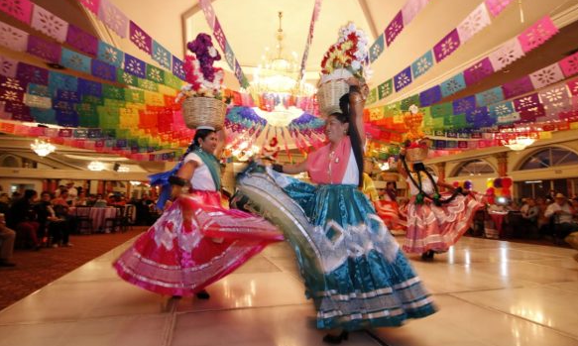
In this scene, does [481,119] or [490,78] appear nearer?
[481,119]

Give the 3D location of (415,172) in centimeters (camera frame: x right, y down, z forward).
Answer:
(157, -1, 416)

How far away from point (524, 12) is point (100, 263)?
7030 millimetres

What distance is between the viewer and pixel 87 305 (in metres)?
2.27

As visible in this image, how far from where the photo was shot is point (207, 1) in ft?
11.4

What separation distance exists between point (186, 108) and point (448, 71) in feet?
22.0

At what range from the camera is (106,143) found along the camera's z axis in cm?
610

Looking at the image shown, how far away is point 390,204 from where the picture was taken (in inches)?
219

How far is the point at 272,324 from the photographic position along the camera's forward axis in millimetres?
1860

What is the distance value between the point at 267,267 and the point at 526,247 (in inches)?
181

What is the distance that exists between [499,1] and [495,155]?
10.8 metres

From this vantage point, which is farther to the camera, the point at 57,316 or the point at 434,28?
the point at 434,28

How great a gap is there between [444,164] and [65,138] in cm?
1335

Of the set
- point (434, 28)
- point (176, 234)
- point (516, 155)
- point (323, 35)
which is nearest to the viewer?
point (176, 234)

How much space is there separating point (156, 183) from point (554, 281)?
3.45 m

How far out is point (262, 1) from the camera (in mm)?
6287

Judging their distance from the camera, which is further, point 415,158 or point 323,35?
point 323,35

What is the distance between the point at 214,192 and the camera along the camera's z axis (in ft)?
8.10

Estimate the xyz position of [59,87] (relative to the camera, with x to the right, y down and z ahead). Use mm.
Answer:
(-2096, -780, 3126)

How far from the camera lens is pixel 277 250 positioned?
5.28 metres

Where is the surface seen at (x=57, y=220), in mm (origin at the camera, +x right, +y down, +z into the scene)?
(-4123, 847, 6061)

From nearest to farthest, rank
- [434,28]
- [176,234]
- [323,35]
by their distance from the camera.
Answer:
[176,234], [434,28], [323,35]

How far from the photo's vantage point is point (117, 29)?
9.08 ft
